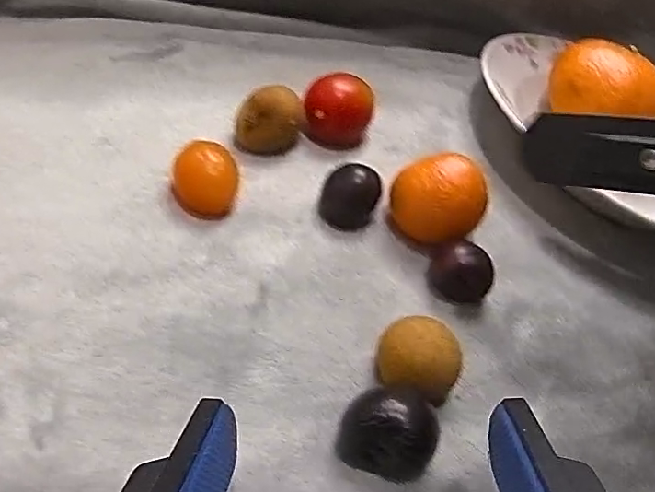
Query: Verify: width of the small dark purple fruit near (458,273) > 40 mm? Answer yes or no.
Result: No
Query: How wide does the hand have to open to take the large orange near (438,194)?
Result: Approximately 37 mm
Query: Work out how far the large orange near (438,194) is from the camera's viewpoint.
Result: Approximately 200 mm
Query: Would a 52 mm slot accommodate the dark wrinkled fruit near (392,427) widthwise? Answer yes or no.
Result: Yes
Query: In this picture, how far from the camera is the tan round fruit near (418,352)?
Result: Approximately 162 mm
